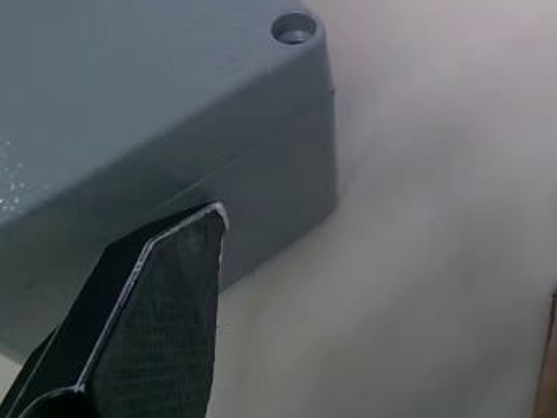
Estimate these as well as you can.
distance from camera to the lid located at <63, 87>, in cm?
about 9.3 centimeters
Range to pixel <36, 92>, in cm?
about 9.3 centimeters
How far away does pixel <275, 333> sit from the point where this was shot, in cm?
about 13.1 centimeters
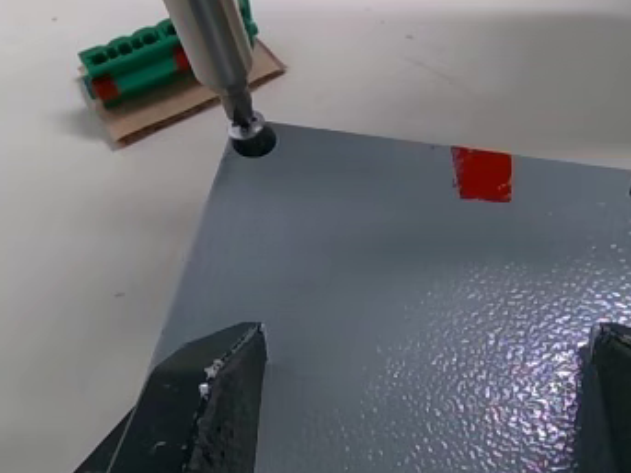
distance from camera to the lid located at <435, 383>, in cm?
about 9.7 centimeters
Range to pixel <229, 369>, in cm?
about 7.7 centimeters
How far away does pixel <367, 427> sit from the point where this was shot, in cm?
about 9.4 centimeters
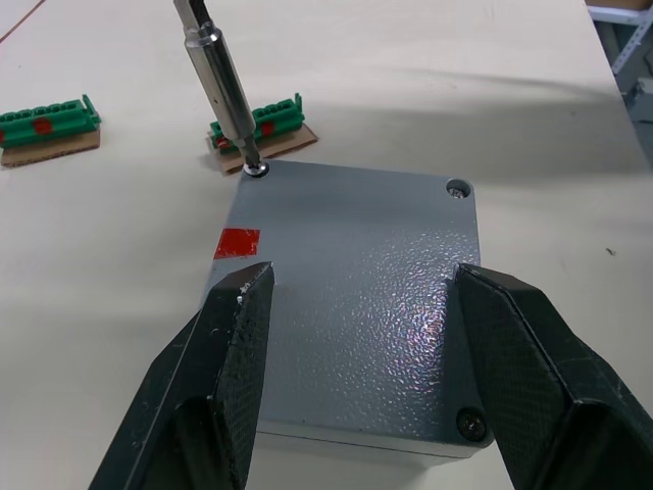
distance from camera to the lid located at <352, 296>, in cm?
about 10.1 centimeters
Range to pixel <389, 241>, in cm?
about 10.9 centimeters
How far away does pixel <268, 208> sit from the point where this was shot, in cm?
about 12.0 centimeters
